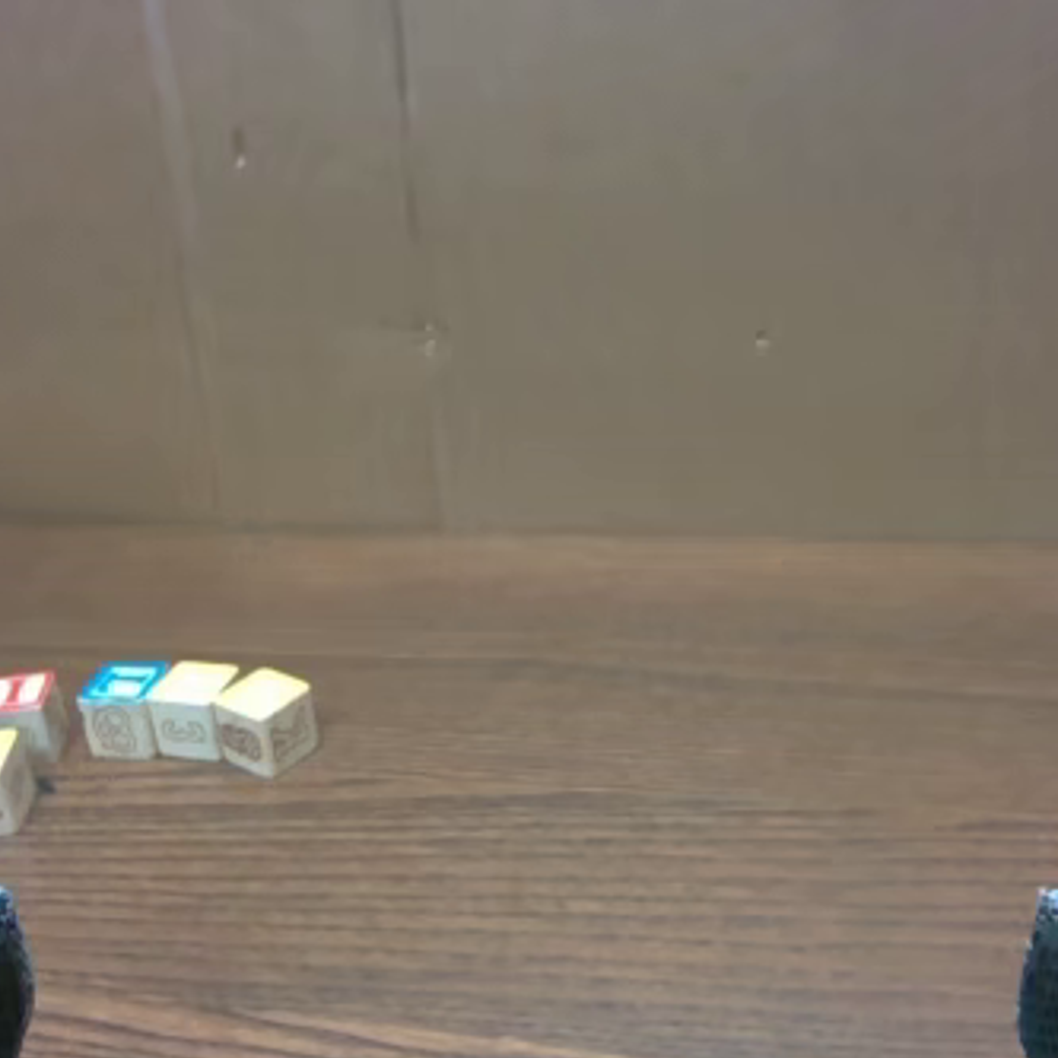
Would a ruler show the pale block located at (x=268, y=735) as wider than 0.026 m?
yes
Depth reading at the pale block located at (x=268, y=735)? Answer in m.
0.421
